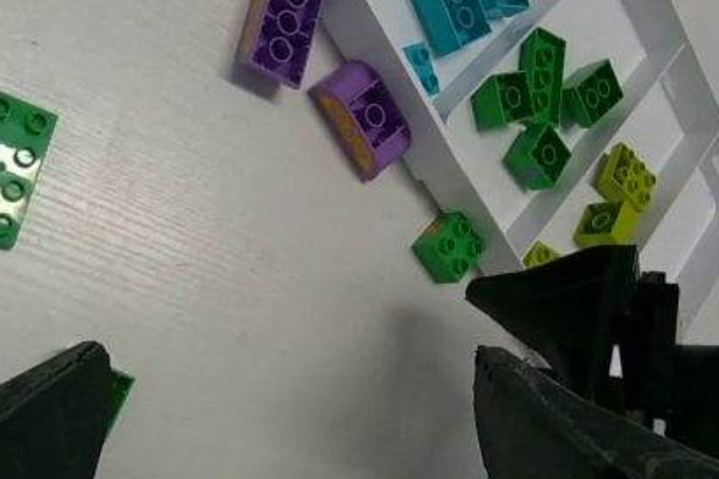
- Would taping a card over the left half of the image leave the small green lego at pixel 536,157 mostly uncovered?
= yes
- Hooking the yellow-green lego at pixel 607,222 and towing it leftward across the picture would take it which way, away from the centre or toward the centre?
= toward the centre
